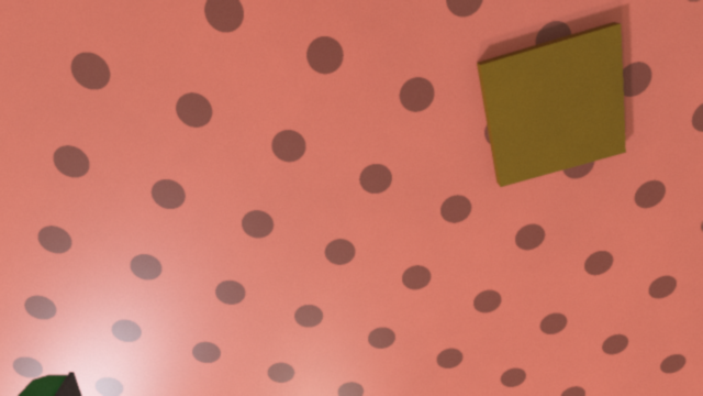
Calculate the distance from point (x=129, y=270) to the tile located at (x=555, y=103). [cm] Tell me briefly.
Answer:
Estimated: 17.6cm.
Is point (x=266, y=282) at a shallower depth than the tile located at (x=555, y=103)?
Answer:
No.
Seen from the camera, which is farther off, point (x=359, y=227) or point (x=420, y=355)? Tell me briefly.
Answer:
Point (x=420, y=355).
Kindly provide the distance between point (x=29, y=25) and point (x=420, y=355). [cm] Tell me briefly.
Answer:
20.0cm
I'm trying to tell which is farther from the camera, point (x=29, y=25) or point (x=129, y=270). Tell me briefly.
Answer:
Point (x=129, y=270) is farther.
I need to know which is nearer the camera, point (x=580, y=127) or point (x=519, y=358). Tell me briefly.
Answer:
Point (x=580, y=127) is closer.
